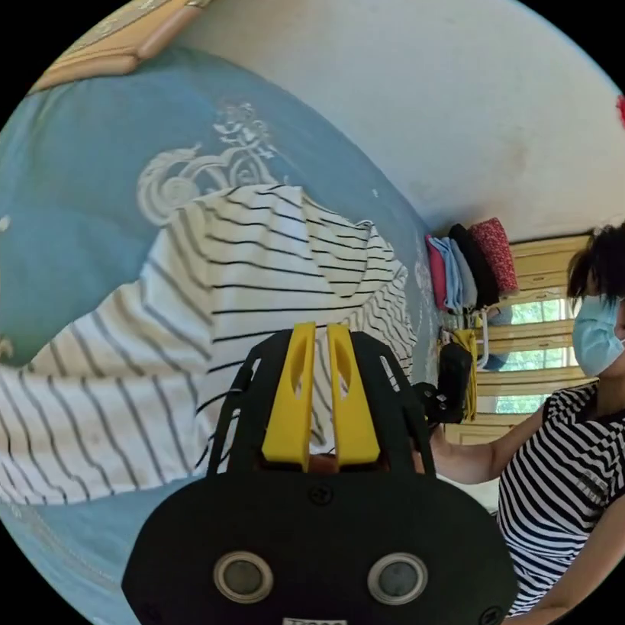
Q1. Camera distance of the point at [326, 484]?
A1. 1.8 in.

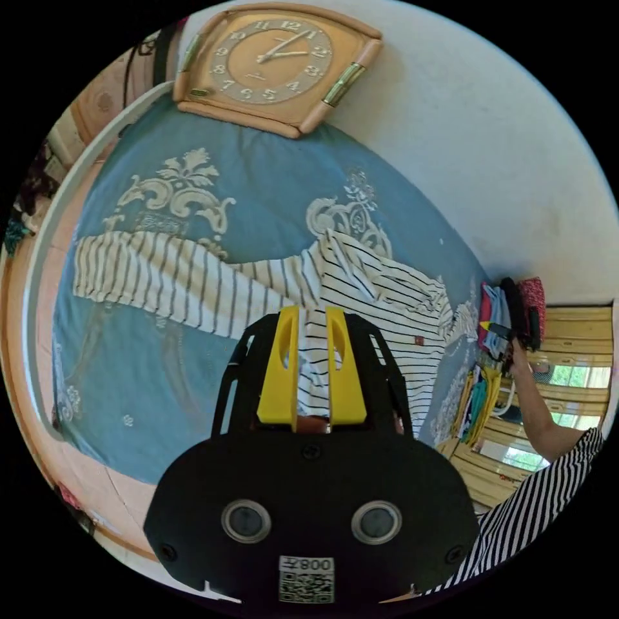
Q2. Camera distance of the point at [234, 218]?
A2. 13.1 in.

